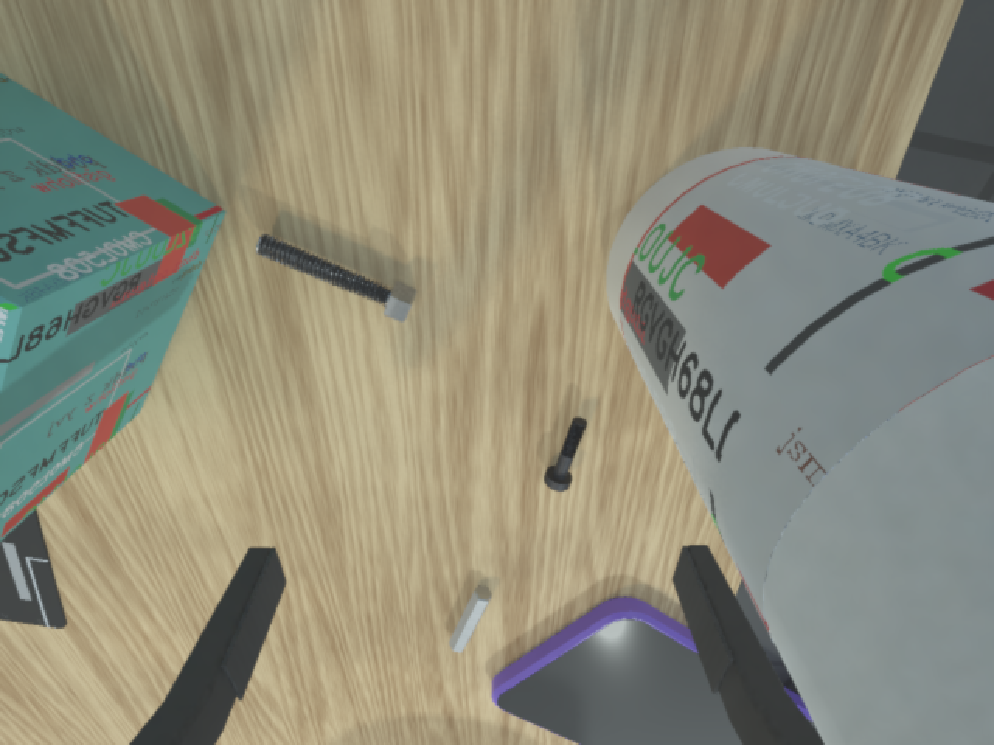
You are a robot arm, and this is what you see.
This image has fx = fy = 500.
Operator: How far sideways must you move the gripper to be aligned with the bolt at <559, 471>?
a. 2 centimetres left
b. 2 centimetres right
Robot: b. 2 centimetres right
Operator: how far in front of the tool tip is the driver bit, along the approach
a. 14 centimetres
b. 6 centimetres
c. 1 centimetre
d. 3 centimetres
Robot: d. 3 centimetres
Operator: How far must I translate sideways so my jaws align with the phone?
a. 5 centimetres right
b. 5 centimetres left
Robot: a. 5 centimetres right
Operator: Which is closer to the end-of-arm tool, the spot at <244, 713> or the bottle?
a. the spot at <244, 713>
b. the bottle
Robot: b. the bottle
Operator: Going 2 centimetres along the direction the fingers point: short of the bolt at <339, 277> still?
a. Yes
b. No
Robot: a. Yes
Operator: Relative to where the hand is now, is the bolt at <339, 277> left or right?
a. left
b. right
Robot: a. left
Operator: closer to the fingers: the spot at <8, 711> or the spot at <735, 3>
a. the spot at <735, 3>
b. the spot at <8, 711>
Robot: a. the spot at <735, 3>
